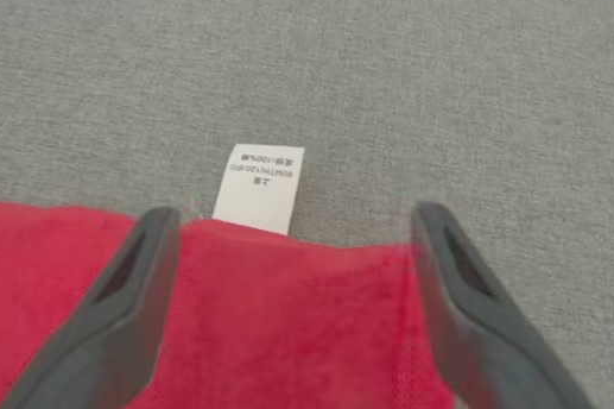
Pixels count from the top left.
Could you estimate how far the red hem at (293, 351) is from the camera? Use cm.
17.3 centimeters
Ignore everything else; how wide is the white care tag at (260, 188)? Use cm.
2.7 centimeters
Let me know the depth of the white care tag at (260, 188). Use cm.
20.3 centimeters
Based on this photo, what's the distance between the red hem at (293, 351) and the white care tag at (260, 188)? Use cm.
6.0 centimeters
